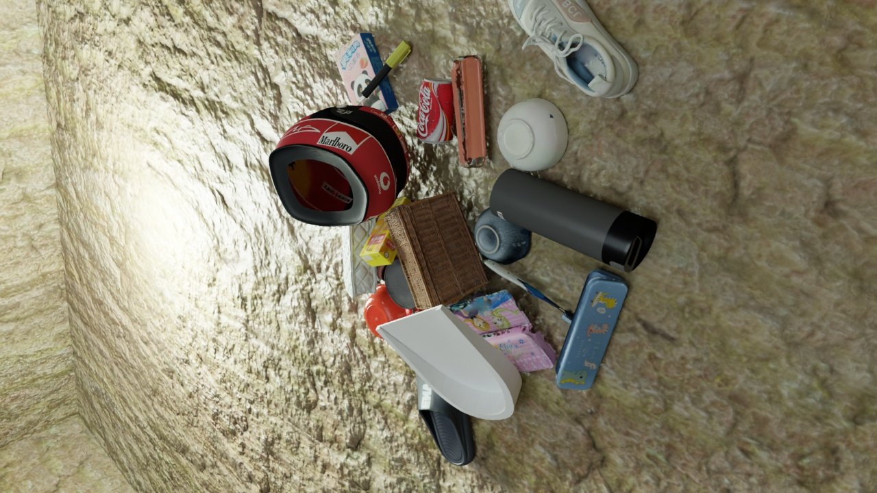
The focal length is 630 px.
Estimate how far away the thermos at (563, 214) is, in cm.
94.8
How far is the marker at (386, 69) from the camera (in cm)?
113.9
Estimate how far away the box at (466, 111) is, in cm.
105.2
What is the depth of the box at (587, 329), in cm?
98.6
